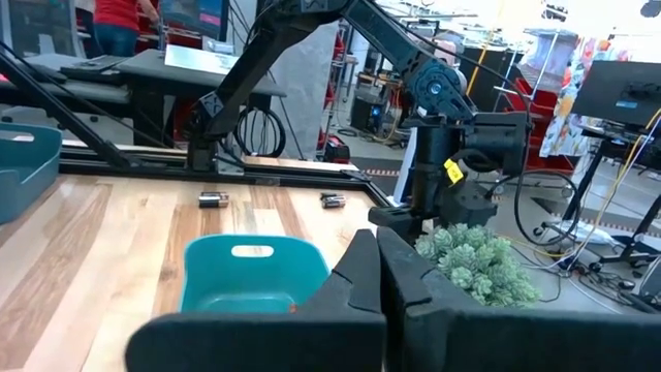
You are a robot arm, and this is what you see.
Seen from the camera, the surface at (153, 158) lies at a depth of 2.2 feet.
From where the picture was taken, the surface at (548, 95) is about 11.5 feet away.
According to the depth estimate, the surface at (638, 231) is 8.2 feet from the camera.
